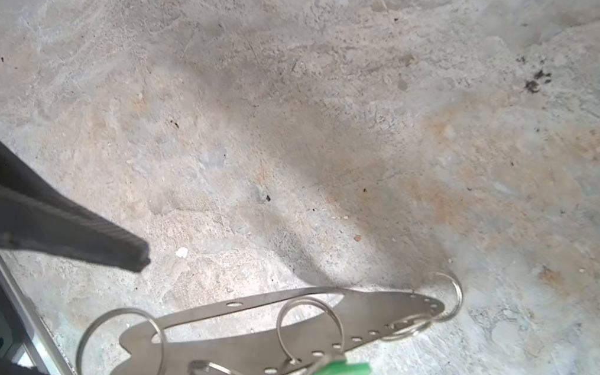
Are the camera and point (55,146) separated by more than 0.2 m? Yes
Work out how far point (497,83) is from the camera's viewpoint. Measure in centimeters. Close to 21.0 cm.
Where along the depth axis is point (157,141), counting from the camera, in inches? I'd say 10.9 in.
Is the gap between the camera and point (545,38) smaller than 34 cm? Yes
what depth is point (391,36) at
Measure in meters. Point (391,36) sits about 0.230 m away.
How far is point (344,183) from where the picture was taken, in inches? It's 9.1 in away.
